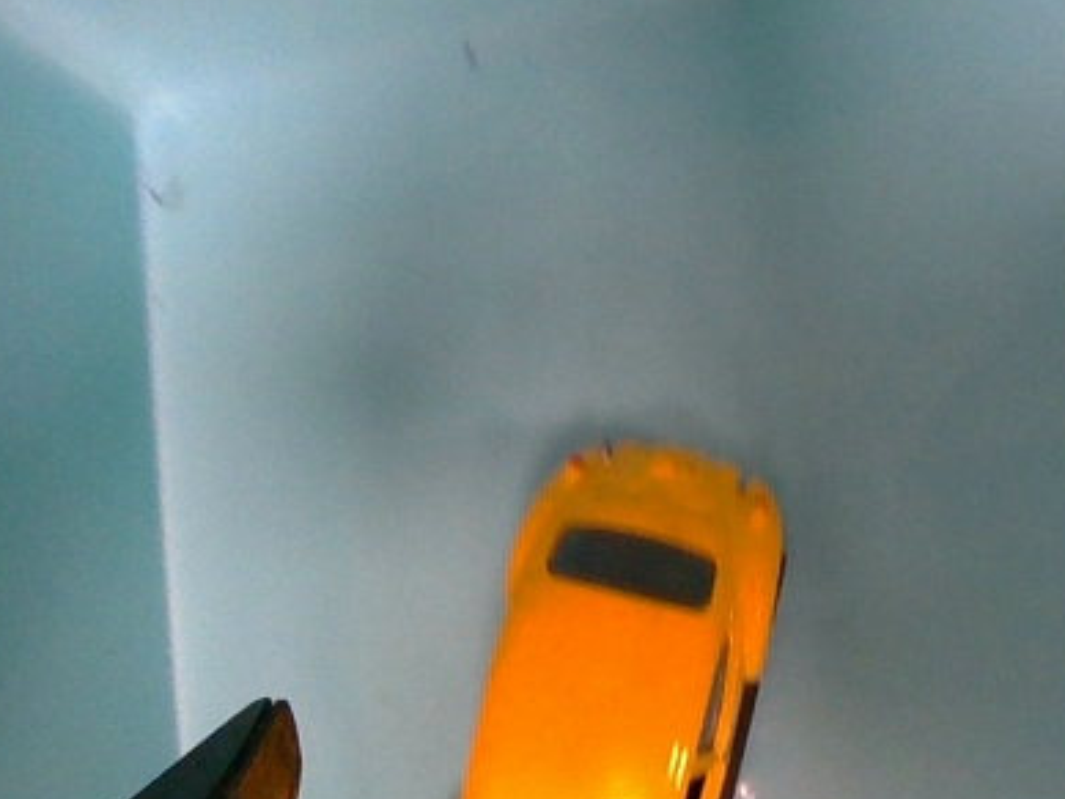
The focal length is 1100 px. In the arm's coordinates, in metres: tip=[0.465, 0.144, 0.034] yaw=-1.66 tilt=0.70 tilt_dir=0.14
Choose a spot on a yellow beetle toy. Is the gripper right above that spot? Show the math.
Yellow beetle toy: at (602, 764)
Going straight down, the gripper lands at: (751, 687)
Gap right in the picture: about -0.021 m
Gap up in the picture: about -0.012 m
Picture right, in the arm's axes = (cos(yaw), sin(yaw)) = (cos(-1.66), sin(-1.66)) = (-0.089, -0.996)
Picture up, in the arm's axes = (-sin(yaw), cos(yaw)) = (0.996, -0.089)
Move = gap right * picture right + gap up * picture up = -0.021 * (-0.089, -0.996) + (-0.012) * (0.996, -0.089) = (-0.010, 0.022) m
Target = tip + move = (0.465, 0.144) + (-0.010, 0.022) = (0.455, 0.166) m
Distance to move = sqrt((-0.010)^2 + 0.022^2) = 0.024 m
Lined up (within 0.02 m)? 0.024 >= 0.02, so no
